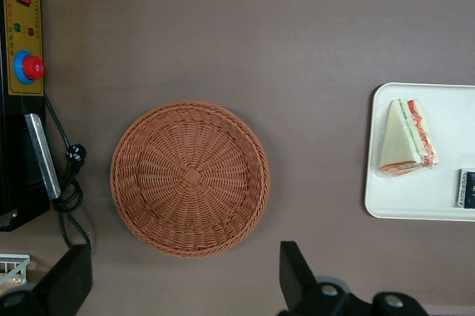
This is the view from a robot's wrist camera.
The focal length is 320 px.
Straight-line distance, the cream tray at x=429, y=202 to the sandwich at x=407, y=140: 0.156 metres.
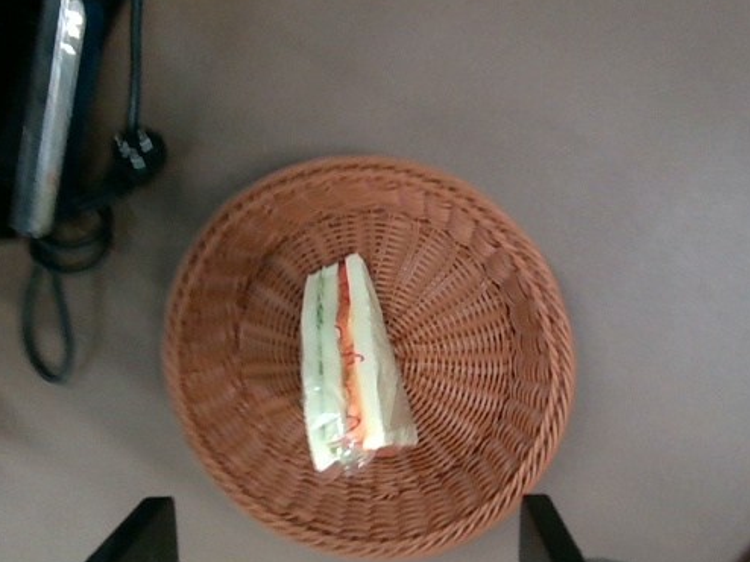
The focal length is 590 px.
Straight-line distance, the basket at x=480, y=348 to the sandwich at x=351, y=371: 0.113 metres.
